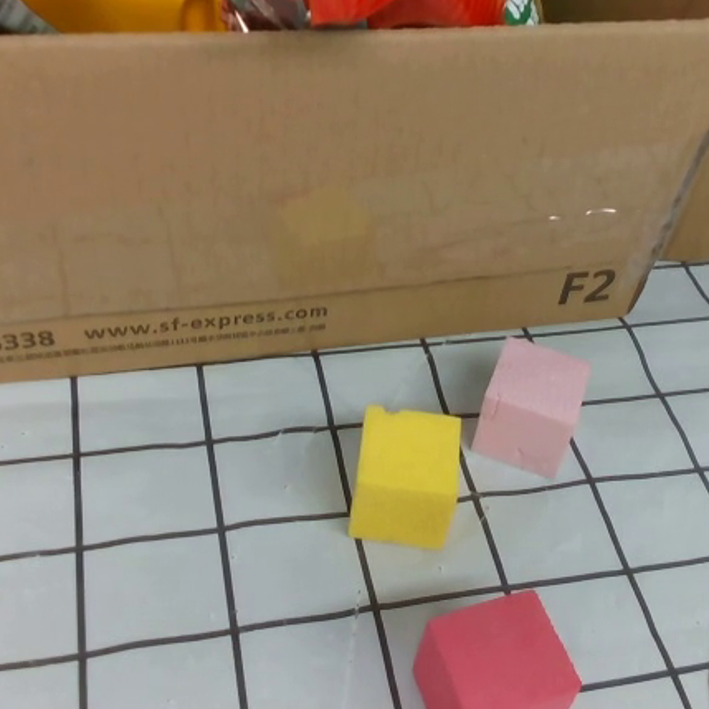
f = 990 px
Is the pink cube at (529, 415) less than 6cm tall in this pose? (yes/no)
Yes.
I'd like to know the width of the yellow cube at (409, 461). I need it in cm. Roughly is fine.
About 4cm, judging by the image.
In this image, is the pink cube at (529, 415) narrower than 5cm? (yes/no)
Yes.
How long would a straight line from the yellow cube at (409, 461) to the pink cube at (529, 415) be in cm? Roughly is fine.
6cm or so.
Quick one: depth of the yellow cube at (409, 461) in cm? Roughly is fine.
36cm or so.
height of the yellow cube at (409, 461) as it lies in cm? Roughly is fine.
Its top is 4cm up.
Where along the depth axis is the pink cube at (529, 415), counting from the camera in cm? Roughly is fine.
Around 39cm.
